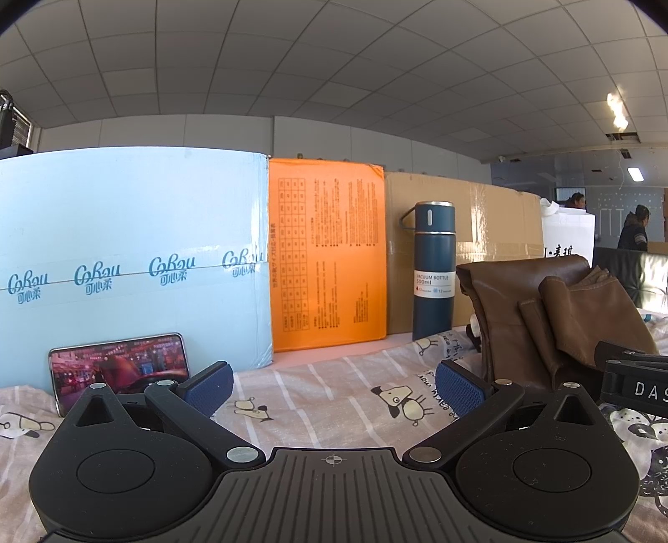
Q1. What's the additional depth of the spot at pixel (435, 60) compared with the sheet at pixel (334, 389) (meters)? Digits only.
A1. 1.94

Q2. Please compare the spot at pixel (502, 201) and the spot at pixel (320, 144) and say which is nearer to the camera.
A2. spot at pixel (502, 201)

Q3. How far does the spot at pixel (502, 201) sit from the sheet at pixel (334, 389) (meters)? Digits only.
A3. 0.51

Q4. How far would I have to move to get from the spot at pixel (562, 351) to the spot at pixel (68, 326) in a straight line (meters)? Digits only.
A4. 0.50

